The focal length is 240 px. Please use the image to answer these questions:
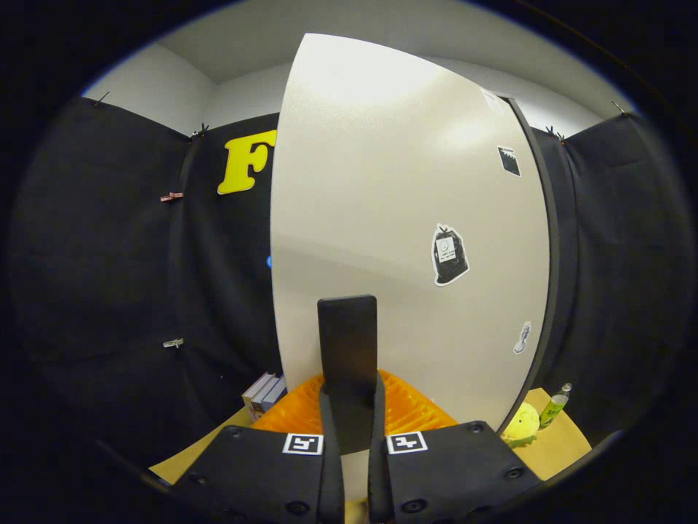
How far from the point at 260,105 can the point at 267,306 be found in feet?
3.89

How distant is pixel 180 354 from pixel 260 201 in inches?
33.35

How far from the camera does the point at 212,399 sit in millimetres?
802

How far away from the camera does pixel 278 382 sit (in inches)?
20.88

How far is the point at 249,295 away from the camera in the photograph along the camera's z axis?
0.86m

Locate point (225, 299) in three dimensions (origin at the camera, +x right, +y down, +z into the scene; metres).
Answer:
(-0.497, 0.167, 0.854)

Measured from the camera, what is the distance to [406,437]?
0.06 metres

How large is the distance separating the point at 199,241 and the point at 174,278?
0.22 metres

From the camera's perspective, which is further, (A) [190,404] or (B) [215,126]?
(B) [215,126]

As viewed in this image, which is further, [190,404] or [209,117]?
[209,117]

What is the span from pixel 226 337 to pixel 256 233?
1.642ft

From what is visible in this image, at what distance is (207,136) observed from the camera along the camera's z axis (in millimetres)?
931

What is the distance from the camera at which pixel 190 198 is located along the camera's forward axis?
2.899 feet

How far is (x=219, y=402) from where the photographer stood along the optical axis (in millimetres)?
808

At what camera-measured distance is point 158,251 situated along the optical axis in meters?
0.79

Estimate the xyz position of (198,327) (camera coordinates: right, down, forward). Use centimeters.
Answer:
(-64.6, 31.4, 84.0)
